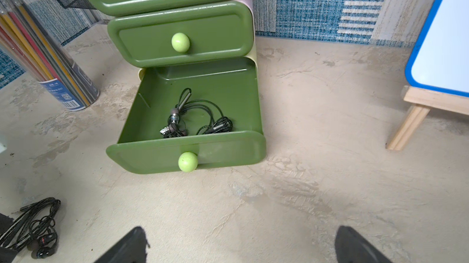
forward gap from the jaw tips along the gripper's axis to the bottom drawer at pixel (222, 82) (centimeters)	32
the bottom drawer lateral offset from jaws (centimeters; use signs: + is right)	-4
